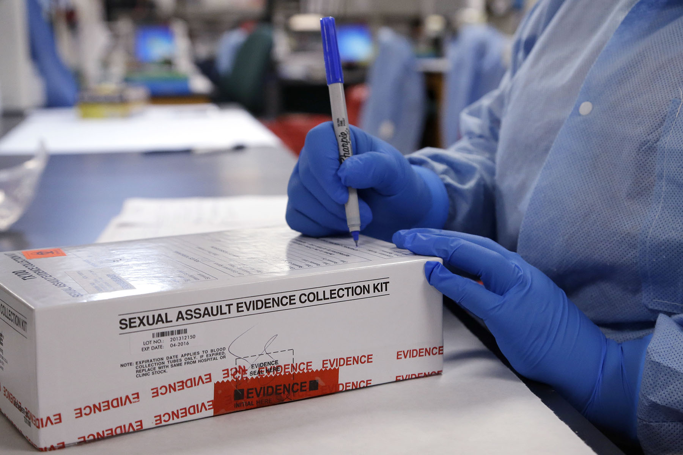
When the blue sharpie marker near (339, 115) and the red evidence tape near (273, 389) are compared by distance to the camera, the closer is the red evidence tape.
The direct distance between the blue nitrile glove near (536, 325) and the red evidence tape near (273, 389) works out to 15.8 centimeters.
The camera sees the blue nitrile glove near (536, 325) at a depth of 54.2 centimeters.
